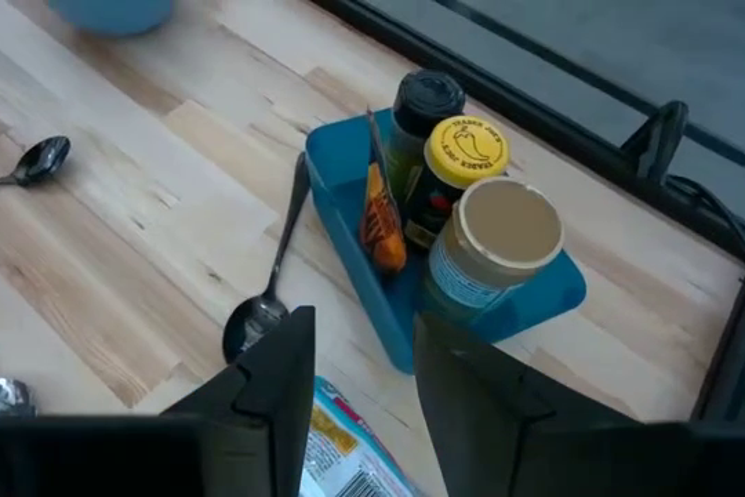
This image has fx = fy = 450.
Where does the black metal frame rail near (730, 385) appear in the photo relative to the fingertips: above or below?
below
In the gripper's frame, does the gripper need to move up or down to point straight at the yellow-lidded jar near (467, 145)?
up
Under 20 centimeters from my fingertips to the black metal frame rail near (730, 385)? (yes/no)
no
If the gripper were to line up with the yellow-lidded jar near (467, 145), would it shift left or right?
right
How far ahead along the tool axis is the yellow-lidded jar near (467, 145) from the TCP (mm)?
about 178 millimeters
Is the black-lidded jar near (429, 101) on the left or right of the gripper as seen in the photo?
right
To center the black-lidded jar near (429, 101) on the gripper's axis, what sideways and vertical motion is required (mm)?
right: 57 millimeters, up: 45 millimeters
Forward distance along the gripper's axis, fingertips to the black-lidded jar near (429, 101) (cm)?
about 21.0 centimeters
